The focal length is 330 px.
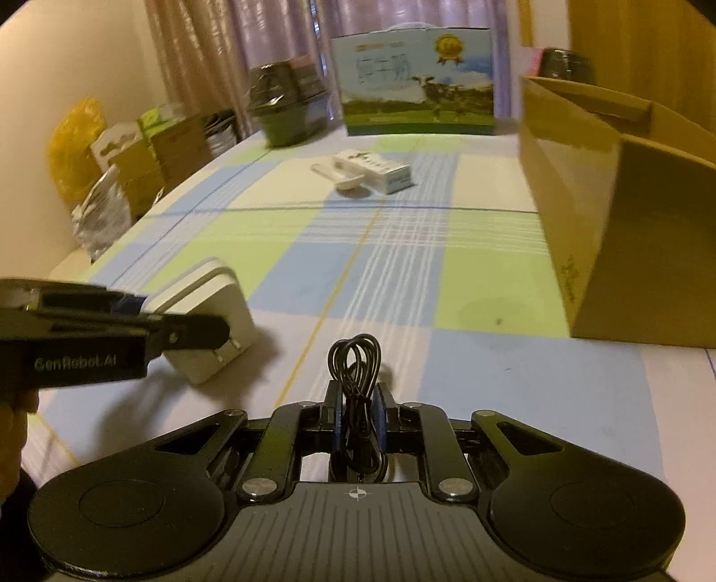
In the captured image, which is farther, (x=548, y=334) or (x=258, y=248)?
(x=258, y=248)

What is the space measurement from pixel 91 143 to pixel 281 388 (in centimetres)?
158.1

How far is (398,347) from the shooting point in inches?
7.97

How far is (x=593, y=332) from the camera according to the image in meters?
0.173

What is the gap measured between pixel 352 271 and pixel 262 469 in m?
0.216

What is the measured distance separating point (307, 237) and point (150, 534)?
30.3cm

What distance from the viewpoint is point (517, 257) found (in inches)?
9.87

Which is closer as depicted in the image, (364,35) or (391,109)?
(364,35)

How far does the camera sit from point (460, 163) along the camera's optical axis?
408mm

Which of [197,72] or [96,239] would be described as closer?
[96,239]

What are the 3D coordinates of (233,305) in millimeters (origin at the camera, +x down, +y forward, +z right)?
(-2, 185, -71)

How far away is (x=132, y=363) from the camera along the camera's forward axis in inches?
4.00

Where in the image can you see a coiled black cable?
(356, 363)

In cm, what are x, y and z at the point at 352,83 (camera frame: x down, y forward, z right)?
(-39.5, 49.3, -0.6)

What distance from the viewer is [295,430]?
3.14 inches

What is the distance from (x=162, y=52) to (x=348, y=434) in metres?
2.196

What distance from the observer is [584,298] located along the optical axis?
0.161 meters

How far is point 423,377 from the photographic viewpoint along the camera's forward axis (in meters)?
0.183
